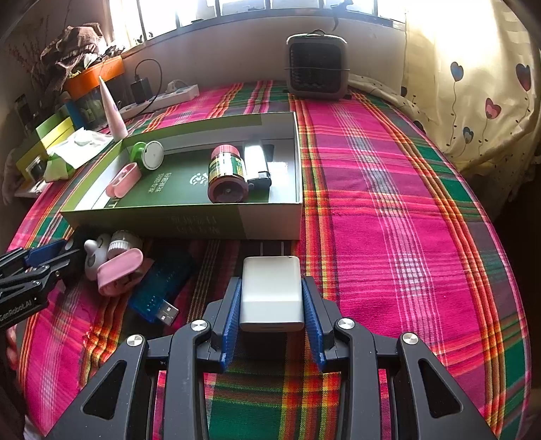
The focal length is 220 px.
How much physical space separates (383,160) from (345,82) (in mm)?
216

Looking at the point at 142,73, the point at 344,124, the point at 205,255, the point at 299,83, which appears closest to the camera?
the point at 205,255

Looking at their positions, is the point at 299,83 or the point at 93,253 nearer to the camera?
the point at 93,253

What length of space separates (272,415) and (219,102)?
1.553 feet

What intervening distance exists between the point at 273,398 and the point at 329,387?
2.9cm

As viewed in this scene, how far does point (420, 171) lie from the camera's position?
0.198 meters

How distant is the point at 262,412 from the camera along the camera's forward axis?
7.8 cm

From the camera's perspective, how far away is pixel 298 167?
14.9cm

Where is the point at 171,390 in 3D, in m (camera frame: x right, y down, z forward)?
(-0.029, 0.049, 0.043)

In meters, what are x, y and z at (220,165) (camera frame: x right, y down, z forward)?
(-0.038, -0.042, 0.161)

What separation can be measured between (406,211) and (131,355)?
205mm

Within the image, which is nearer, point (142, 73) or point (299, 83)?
point (299, 83)

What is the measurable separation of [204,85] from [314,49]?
38.5 centimetres

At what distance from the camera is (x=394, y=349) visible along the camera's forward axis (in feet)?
0.205

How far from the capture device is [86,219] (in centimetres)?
14.8

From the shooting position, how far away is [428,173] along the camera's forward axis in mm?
195

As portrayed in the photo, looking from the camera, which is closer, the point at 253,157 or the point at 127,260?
the point at 127,260

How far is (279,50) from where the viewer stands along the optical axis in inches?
17.49

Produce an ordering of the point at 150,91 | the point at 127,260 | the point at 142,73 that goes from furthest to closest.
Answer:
the point at 142,73, the point at 150,91, the point at 127,260

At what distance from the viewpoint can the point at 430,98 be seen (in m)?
0.346

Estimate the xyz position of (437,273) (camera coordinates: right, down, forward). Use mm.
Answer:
(122, 37, 120)

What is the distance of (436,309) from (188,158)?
27.7cm

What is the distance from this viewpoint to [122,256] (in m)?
0.122
